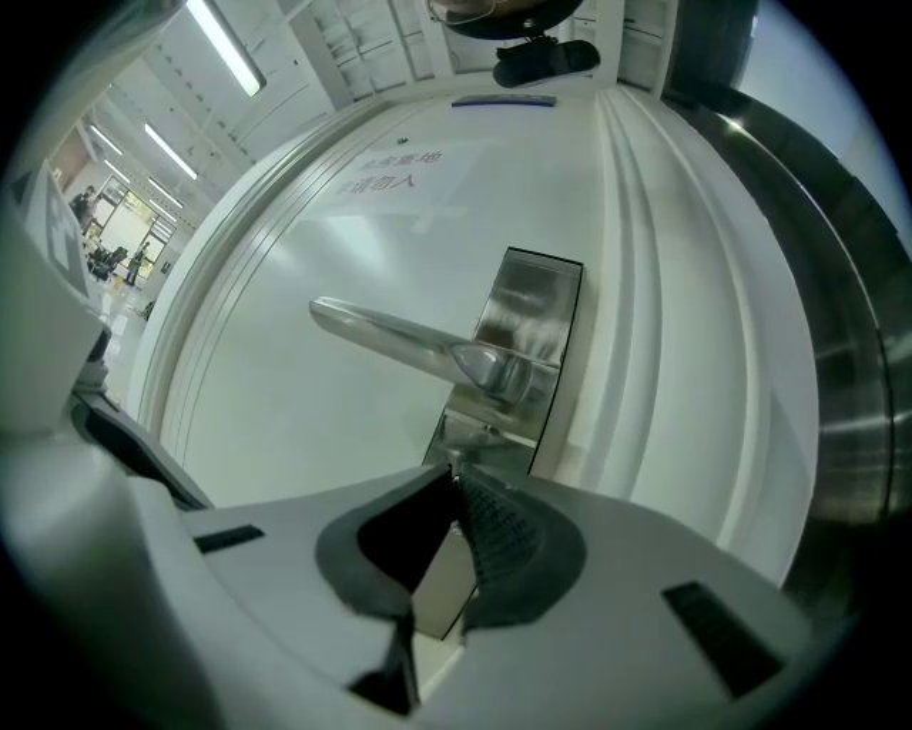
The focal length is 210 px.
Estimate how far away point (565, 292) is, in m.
0.155
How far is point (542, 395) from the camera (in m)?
0.134
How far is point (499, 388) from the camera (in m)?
0.091
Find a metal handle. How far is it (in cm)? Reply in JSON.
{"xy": [502, 374], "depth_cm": 9.2}
